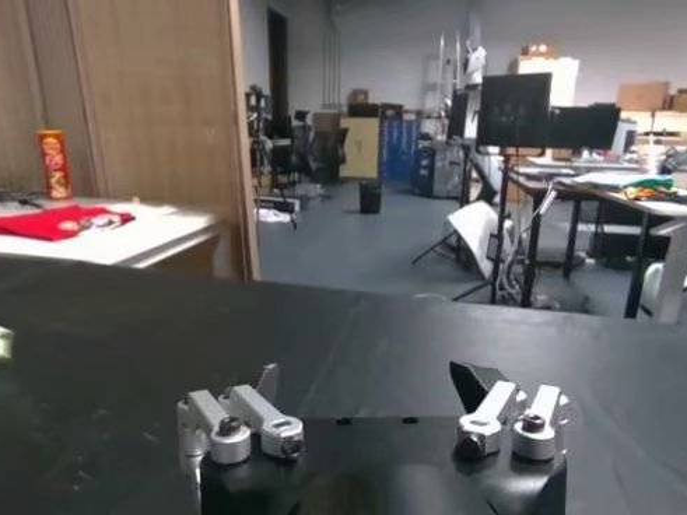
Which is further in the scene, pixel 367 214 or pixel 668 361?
pixel 367 214

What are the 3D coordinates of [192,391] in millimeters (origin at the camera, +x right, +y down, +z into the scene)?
(-141, 125, 427)

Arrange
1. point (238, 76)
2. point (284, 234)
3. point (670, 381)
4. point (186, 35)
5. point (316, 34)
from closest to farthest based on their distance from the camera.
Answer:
point (670, 381), point (238, 76), point (186, 35), point (284, 234), point (316, 34)

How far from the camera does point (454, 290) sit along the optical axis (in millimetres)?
2921

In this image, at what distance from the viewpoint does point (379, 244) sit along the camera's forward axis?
13.056 ft

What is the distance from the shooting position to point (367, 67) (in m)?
6.989

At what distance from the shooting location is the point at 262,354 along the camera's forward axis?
0.493 metres

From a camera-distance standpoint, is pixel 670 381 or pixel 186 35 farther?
pixel 186 35

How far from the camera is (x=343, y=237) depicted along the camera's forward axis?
4192mm

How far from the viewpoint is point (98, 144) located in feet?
4.997

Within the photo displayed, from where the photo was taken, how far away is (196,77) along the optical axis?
1474 mm

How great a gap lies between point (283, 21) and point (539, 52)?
145.92 inches

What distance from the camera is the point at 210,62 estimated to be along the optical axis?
4.791 feet

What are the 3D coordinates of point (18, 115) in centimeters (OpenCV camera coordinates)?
(-124.3, -54.2, 175.5)

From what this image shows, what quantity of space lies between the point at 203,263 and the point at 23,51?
1.177m

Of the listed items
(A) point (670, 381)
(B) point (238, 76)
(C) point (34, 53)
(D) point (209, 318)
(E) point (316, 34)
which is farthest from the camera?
(E) point (316, 34)

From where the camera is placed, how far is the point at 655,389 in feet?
1.414

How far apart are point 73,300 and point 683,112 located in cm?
694.3

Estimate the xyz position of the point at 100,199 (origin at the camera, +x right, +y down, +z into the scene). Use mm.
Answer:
(-760, -181, 1433)

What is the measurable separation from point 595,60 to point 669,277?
604.3cm

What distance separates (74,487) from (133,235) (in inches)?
30.61

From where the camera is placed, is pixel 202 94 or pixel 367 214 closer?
pixel 202 94

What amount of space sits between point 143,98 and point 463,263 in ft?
8.392
